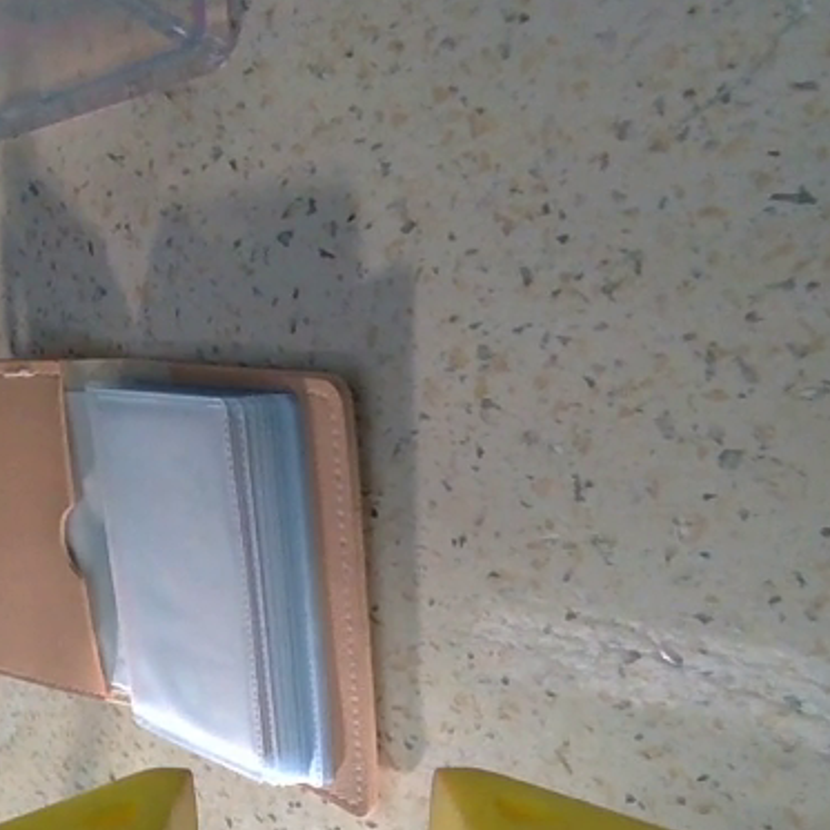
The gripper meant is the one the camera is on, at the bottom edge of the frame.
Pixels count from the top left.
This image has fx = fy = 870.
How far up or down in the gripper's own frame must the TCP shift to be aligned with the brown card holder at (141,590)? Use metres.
down: 0.053
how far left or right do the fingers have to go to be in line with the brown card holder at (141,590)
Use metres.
left: 0.043
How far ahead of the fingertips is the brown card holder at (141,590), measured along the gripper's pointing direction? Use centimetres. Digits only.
12.5
